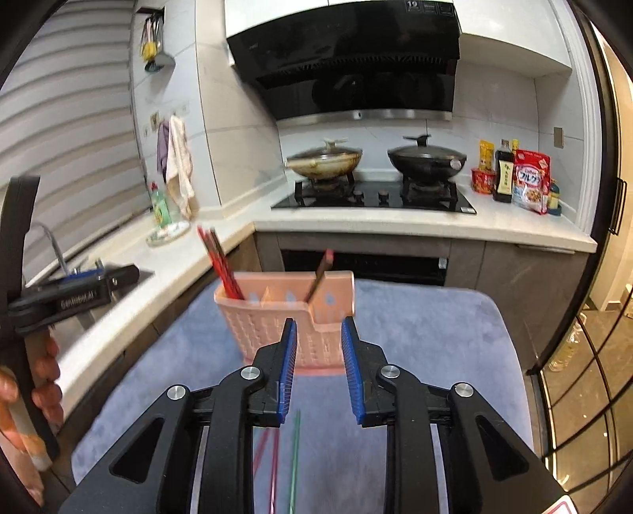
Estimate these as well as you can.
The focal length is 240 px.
[request] How far from the camera would you say the surface at (x=353, y=85) is?
a: 86.2 cm b: 164.2 cm
[reply] a: 86.2 cm
[request] Work out how far the surface at (x=491, y=252) is from the camera's viewpoint.
a: 96.2 cm b: 64.3 cm
[reply] b: 64.3 cm
[request] what is distance of the surface at (x=356, y=246) to the camera
a: 40.1 cm b: 79.6 cm
[reply] b: 79.6 cm
